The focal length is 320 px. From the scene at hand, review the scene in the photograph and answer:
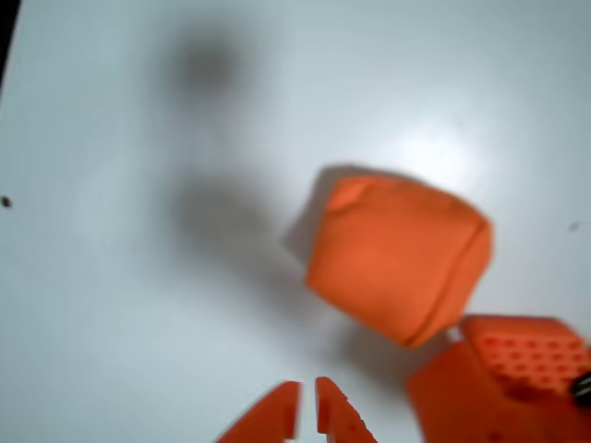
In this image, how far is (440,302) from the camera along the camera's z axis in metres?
0.128

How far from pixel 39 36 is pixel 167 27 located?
0.073 metres

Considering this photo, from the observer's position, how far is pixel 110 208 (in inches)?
7.88

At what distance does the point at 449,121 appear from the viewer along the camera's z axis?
16.5cm

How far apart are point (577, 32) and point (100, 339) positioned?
0.343 metres

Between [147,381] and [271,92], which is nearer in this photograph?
[271,92]

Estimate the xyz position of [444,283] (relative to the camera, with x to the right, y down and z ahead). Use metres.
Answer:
(0.059, 0.023, 0.125)

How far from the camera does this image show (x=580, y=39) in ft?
0.479

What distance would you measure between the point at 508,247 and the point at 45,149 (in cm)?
27.9

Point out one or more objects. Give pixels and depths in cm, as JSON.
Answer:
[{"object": "orange bag", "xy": [396, 263], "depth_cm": 13.2}, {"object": "white bench", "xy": [111, 305], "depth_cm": 22.8}]

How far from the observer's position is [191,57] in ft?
0.540

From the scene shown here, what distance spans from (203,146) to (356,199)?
0.094 meters

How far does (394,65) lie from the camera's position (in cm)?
15.8

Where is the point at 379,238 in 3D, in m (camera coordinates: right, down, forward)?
(0.036, 0.005, 0.134)

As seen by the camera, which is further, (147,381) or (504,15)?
(147,381)

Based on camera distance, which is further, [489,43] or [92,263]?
[92,263]

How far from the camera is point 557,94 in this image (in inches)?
6.14

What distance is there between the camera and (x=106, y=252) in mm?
212
